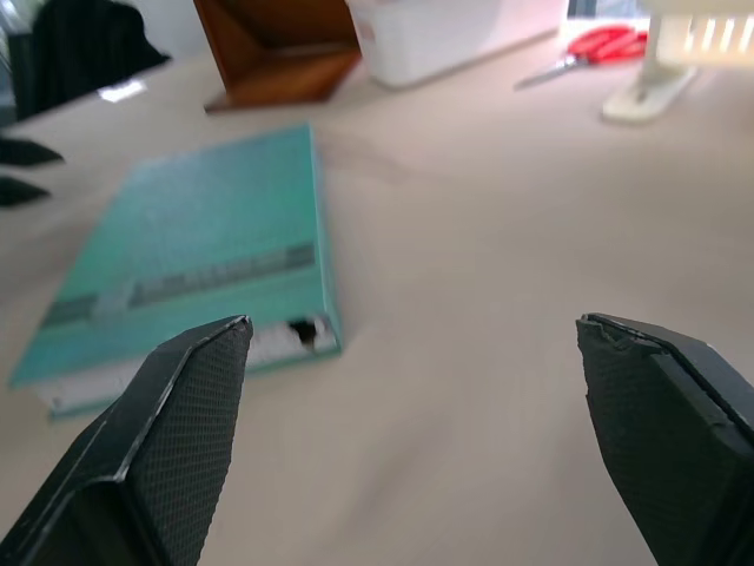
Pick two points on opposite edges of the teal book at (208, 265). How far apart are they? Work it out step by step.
Actual span ≈ 15.3 cm
Edge pixels: (52, 303), (326, 238)
Span in the image = √((326 − 52)² + (303 − 238)²) = 282 px
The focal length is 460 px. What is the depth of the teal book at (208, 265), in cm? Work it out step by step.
Distance from the camera = focal length × actual span ÷ span in the image = 460 × 15.3 ÷ 282 = 25.0 cm
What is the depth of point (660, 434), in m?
0.070
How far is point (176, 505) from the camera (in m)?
0.064
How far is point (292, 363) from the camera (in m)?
0.216
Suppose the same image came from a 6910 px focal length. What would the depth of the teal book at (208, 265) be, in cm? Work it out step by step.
Distance from the camera = focal length × actual span ÷ span in the image = 6910 × 15.3 ÷ 282 = 374.9 cm
